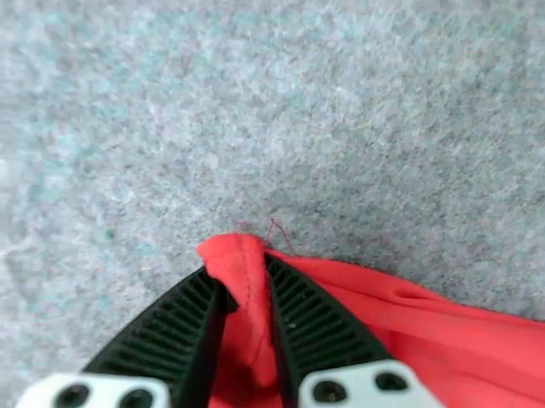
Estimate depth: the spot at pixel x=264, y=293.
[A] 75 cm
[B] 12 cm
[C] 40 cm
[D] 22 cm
B
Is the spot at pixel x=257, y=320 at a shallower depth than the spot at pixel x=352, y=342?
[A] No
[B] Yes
A
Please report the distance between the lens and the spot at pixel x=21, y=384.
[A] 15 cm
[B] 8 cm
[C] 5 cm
A
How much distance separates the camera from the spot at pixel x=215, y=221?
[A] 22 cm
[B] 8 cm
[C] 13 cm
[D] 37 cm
C
